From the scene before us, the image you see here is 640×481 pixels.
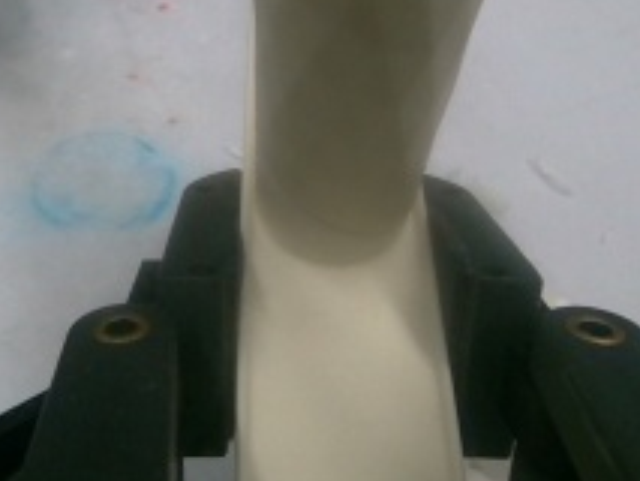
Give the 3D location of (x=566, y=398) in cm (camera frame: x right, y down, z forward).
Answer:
(2.4, 1.5, 6.7)

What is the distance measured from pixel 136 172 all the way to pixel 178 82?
4.8 centimetres

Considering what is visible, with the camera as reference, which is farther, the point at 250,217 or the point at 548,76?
the point at 548,76

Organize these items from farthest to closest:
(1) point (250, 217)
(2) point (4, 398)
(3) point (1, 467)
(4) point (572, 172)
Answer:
(4) point (572, 172)
(2) point (4, 398)
(1) point (250, 217)
(3) point (1, 467)

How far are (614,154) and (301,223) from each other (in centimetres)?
20.0

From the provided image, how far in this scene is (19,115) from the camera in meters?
0.231

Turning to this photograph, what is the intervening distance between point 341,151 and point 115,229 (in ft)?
0.474

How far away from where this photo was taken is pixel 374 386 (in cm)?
8.1

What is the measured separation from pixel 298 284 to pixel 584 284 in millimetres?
157

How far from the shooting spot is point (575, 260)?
0.735ft

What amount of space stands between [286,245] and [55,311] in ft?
0.408

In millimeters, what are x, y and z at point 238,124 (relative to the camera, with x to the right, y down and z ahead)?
(-31, -43, 241)

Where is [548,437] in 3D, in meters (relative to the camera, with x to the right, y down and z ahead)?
(0.025, 0.021, 0.074)

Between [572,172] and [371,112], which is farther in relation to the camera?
[572,172]

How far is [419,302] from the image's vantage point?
0.291 feet

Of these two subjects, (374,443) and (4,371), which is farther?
(4,371)

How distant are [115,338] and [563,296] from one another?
175 mm

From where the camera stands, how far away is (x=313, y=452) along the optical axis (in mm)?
76

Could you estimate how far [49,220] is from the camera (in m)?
0.207

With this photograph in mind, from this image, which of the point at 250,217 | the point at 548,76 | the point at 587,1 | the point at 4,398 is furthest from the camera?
the point at 587,1

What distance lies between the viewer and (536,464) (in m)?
0.076

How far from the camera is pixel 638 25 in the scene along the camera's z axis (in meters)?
0.306

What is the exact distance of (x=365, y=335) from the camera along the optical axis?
0.278 feet
